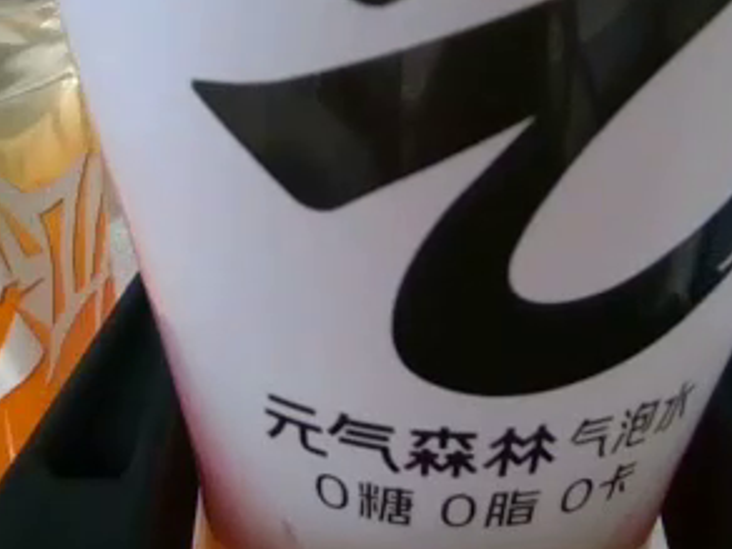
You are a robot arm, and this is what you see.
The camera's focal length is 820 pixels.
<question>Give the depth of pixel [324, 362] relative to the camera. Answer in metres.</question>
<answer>Around 0.068 m.</answer>
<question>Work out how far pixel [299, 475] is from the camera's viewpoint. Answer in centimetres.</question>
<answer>Looks like 7.7 cm.</answer>
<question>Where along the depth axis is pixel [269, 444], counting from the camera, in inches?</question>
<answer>3.0 in or so.</answer>
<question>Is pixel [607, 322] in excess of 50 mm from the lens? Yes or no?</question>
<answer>yes</answer>
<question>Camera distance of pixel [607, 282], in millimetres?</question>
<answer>62 mm or so.</answer>
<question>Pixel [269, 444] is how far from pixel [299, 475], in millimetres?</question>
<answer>Roughly 4 mm.</answer>
